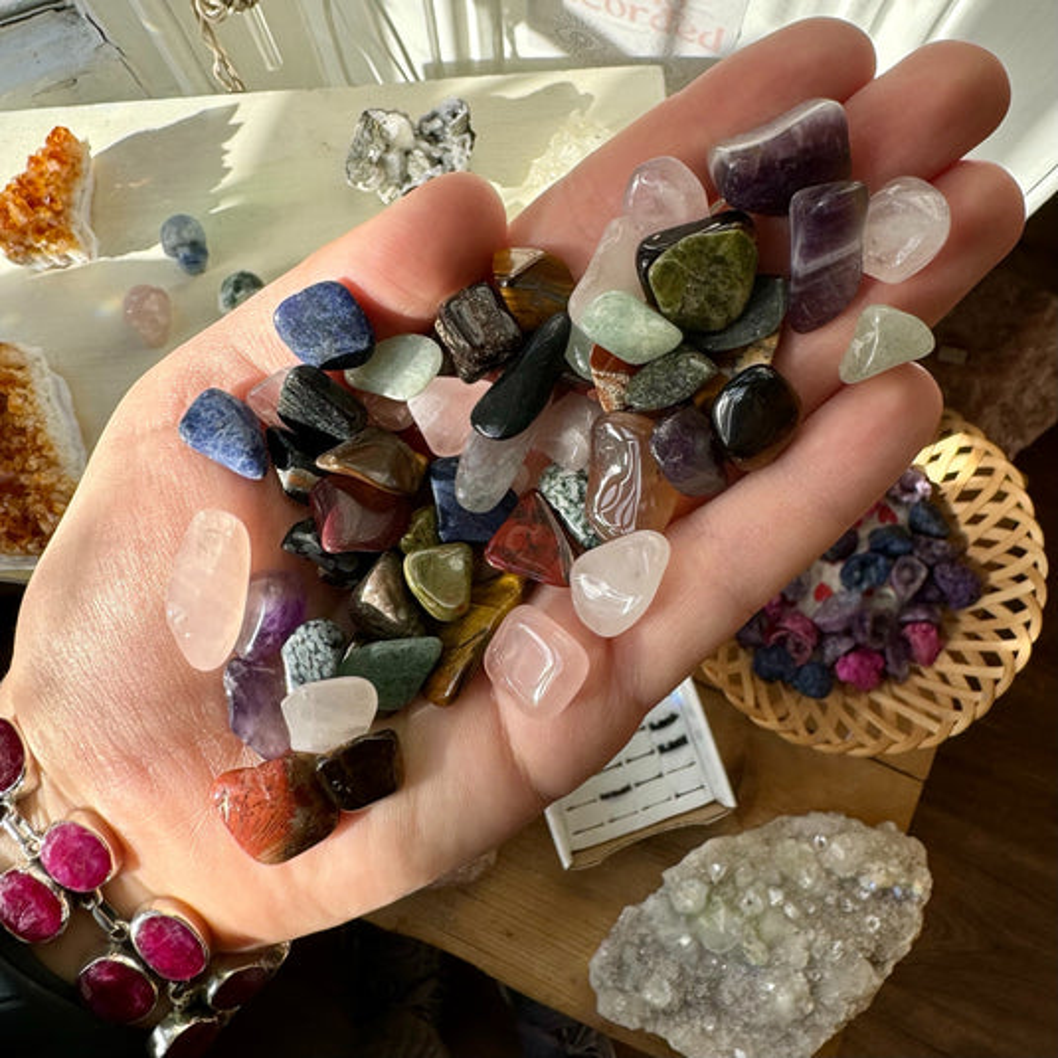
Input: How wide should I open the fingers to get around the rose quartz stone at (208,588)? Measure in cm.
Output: about 1.3 cm
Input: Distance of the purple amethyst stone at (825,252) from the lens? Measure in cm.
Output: about 26.1 cm
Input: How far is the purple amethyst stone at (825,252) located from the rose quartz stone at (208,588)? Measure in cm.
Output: about 11.8 cm
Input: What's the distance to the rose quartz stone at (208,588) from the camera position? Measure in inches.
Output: about 10.4 in
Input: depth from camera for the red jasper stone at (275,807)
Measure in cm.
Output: about 25.3 cm
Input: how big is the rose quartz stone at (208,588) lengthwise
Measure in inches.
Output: about 1.1 in
